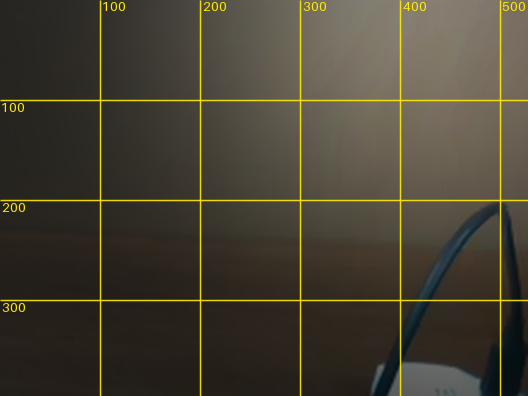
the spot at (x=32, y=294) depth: 52.3 cm.
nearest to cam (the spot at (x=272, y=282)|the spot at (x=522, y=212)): The spot at (x=272, y=282).
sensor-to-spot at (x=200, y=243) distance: 63.3 cm.
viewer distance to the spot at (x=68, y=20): 57.0 cm.
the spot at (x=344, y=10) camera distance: 59.5 cm.
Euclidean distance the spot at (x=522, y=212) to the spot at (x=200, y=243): 25.1 cm.
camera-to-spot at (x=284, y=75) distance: 60.7 cm.
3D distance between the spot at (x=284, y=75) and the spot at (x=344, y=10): 6.0 cm.
